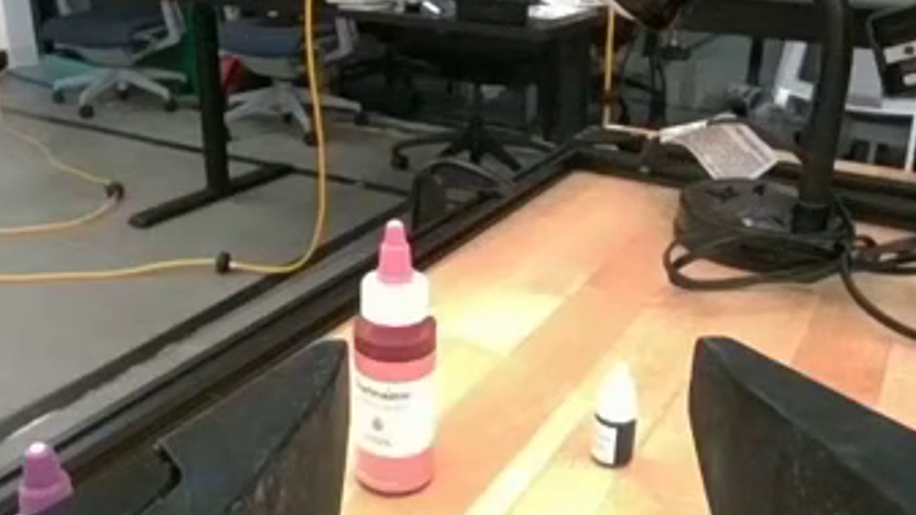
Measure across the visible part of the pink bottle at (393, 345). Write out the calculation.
Actual size ~ 11.9 cm
Opposite edges: (393, 222), (393, 494)
Size in the image = 494 - 222 = 272 px
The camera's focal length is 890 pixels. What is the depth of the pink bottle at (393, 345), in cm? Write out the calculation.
Distance = focal length * actual size / size in the image = 890 * 11.9 / 272 = 38.9 cm
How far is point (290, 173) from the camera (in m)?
3.457
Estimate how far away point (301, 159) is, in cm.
362.4
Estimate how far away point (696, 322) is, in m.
0.542
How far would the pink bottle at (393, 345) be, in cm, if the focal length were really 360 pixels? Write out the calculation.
Distance = focal length * actual size / size in the image = 360 * 11.9 / 272 = 15.8 cm
